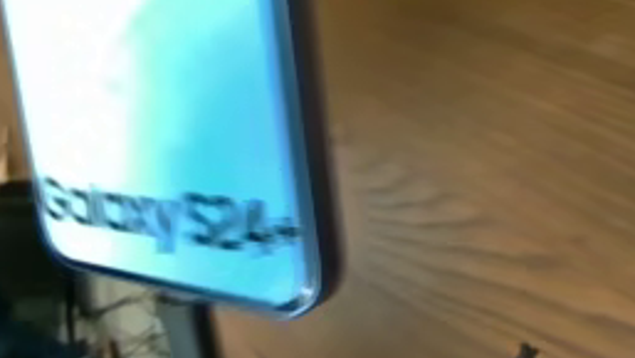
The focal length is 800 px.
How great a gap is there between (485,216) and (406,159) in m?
0.071

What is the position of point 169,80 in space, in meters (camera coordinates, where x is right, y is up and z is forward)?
(-0.023, 0.016, 0.126)

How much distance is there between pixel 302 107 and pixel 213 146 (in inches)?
0.72

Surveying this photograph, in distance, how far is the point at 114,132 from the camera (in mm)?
140

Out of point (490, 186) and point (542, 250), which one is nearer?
point (542, 250)

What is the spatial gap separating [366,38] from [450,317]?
173mm

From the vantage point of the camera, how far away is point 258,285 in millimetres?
125

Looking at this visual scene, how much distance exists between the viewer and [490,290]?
0.396 meters

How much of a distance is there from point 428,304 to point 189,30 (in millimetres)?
340

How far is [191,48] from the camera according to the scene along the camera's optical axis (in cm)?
12.0

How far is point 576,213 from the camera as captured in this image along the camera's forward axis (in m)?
0.346

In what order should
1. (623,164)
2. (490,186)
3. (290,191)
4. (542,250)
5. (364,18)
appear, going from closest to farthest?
(290,191), (623,164), (542,250), (490,186), (364,18)

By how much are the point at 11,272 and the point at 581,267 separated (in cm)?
365.5

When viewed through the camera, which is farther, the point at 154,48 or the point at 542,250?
the point at 542,250

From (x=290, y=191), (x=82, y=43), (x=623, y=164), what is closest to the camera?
(x=290, y=191)

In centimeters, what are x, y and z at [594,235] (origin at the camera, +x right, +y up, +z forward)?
(11.9, -2.4, 33.8)

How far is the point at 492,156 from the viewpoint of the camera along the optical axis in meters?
0.391

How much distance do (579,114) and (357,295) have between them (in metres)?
0.204

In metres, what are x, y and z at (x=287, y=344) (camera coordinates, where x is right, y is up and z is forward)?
(-0.020, -0.116, 0.576)

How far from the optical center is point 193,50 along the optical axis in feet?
0.394

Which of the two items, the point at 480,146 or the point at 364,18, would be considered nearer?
the point at 480,146

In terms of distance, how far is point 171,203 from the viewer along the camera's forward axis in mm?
134

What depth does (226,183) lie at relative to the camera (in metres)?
0.124
